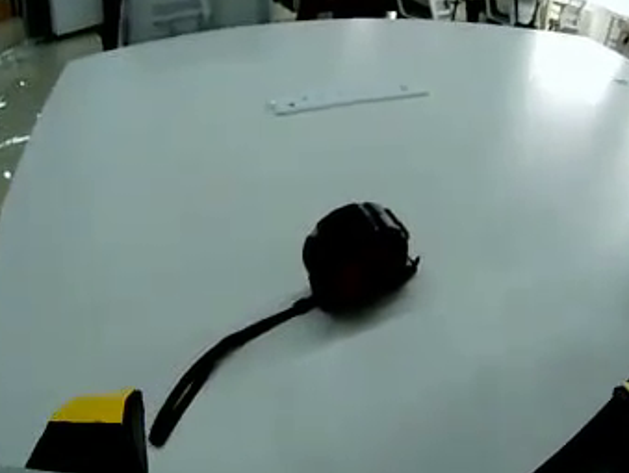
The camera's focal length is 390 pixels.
From where this photo was taken, how far away is point <364, 375>? Reply in plain English.
Answer:
The depth at point <364, 375> is 0.287m.
Estimate the camera's range to point <555, 132>. Reply in plain English.
Answer:
The depth of point <555, 132> is 0.571m.
How far does the camera sit from point <385, 390>? Reply in plain English.
Answer:
The z-distance from the camera to point <385, 390> is 0.278m.
Could you tell me how far apart point <544, 69> and point <385, 390> really are? Reply in plain English.
Answer:
A string stretched from point <544, 69> to point <385, 390> would measure 0.947m.
